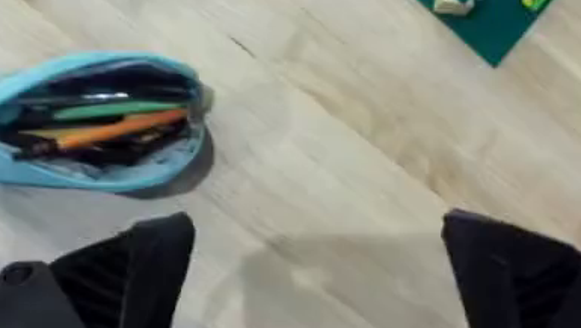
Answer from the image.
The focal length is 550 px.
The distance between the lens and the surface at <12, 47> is 52.2 cm.
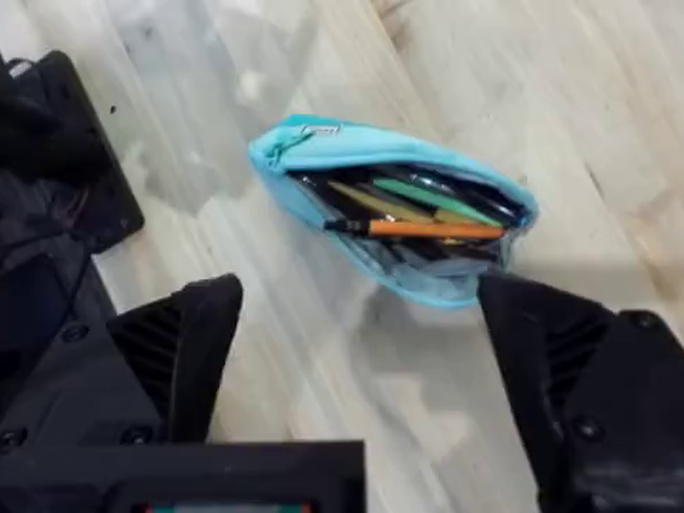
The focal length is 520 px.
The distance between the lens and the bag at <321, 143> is 38.4 cm.
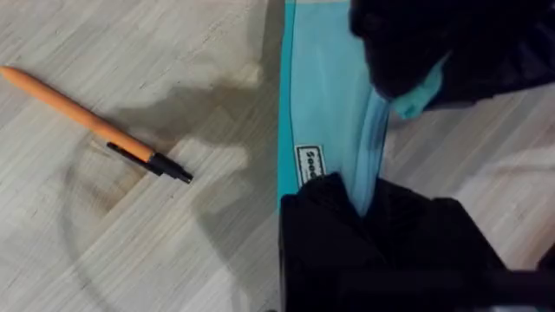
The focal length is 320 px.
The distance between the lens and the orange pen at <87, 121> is 22.3 cm.
